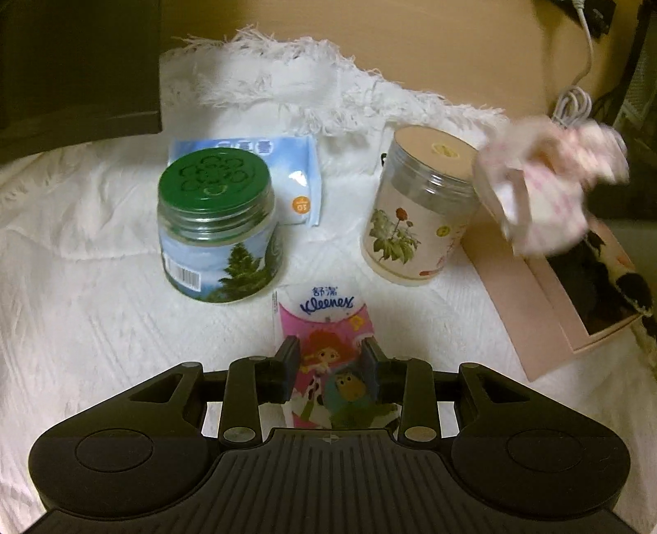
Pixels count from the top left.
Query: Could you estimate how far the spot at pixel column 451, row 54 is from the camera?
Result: 28.4 centimeters
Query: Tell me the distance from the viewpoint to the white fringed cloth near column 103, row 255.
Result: 20.6 centimeters
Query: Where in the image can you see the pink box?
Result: column 546, row 288
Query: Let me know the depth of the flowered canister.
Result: 18.7 centimeters
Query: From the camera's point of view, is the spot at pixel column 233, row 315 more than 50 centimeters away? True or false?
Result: False
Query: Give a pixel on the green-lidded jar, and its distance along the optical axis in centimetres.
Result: column 218, row 222, 14.8 centimeters
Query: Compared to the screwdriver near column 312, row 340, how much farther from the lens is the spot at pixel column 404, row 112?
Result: Not in frame
